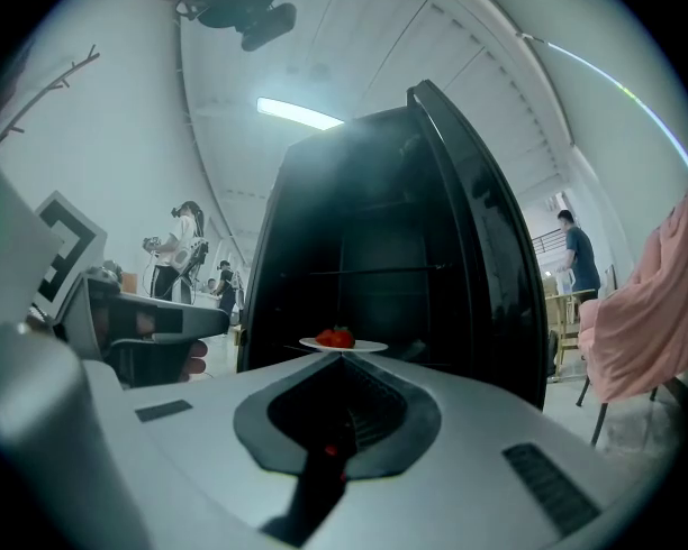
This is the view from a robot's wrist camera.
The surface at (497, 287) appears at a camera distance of 11.5 cm.
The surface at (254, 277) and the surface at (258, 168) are 306.2 cm apart.
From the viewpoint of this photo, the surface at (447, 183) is 19.2 cm away.
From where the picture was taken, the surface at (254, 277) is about 28.7 cm away.
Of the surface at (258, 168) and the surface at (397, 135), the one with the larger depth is the surface at (258, 168).
